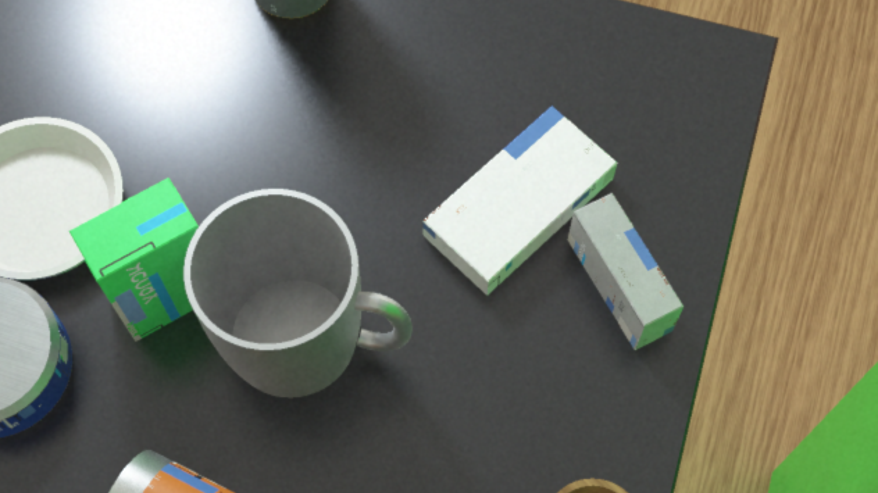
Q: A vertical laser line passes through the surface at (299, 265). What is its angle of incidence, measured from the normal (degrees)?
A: around 82°
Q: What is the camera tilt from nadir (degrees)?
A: around 23°
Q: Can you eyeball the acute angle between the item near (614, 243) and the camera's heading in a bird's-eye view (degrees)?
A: around 27°
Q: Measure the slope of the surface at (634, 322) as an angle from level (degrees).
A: around 89°
